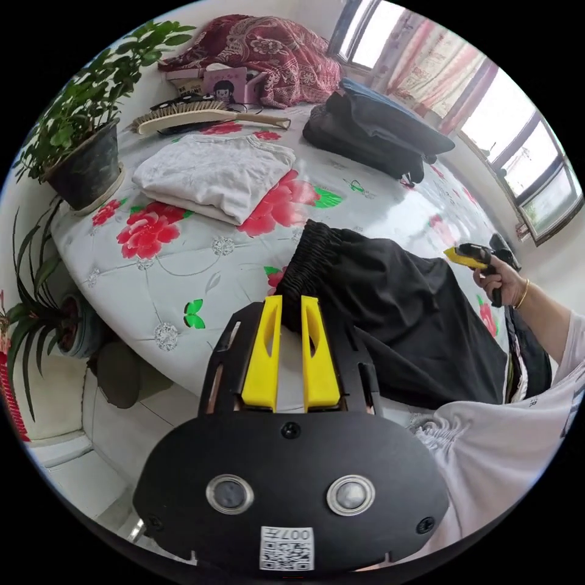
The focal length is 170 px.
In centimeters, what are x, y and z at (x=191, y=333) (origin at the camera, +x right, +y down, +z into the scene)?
(-14.6, 5.1, 21.1)

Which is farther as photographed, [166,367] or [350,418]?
[166,367]

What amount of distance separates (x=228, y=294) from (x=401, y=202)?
1.889ft

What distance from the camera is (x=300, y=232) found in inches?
12.17

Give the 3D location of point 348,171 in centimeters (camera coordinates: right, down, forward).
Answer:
(16.2, -38.4, 42.8)

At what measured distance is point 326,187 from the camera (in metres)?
0.372

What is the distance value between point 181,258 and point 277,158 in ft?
1.062

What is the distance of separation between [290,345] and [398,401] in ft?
0.729

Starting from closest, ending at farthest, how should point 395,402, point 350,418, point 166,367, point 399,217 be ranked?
point 350,418 < point 166,367 < point 395,402 < point 399,217

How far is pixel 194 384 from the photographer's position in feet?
0.630

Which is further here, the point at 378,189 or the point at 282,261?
the point at 378,189

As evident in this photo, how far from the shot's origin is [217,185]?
0.264m

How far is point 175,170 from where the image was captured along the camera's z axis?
25.3 cm

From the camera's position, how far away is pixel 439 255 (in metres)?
0.414

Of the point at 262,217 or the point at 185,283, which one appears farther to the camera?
the point at 262,217

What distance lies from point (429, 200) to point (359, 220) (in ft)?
1.750

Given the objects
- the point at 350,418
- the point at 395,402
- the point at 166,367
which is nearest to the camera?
the point at 350,418

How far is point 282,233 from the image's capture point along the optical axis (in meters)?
0.300

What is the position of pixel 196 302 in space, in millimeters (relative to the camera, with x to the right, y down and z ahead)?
(-146, 8, 227)

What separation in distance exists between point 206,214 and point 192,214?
0.122 feet

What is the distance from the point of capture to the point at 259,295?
0.254 metres

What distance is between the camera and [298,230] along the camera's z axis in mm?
310

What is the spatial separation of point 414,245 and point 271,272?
0.390 meters
